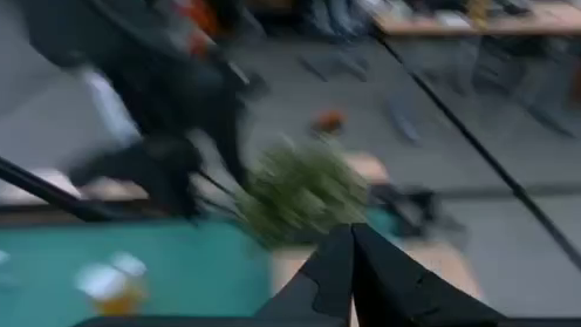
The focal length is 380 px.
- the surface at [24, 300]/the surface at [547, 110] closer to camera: the surface at [24, 300]
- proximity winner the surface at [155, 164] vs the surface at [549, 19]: the surface at [155, 164]
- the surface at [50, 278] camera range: 56 centimetres
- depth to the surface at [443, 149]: 243 centimetres
